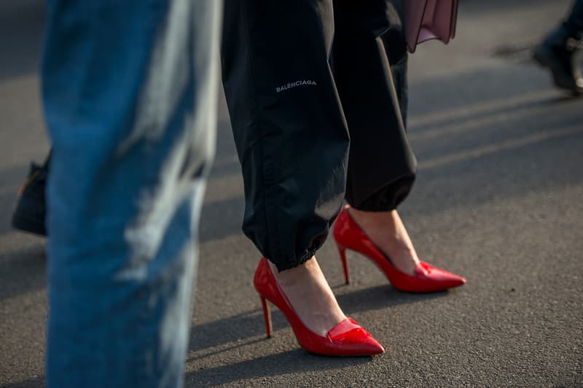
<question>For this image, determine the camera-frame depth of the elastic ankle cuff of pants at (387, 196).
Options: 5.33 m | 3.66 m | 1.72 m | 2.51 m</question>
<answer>1.72 m</answer>
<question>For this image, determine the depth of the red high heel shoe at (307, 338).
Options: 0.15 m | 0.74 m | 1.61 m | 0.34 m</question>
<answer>1.61 m</answer>
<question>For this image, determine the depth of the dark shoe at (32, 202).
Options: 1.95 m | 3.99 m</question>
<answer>1.95 m</answer>
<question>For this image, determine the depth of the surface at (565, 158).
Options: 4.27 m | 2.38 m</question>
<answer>2.38 m</answer>
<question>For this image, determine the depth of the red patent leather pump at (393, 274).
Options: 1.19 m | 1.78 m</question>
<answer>1.78 m</answer>
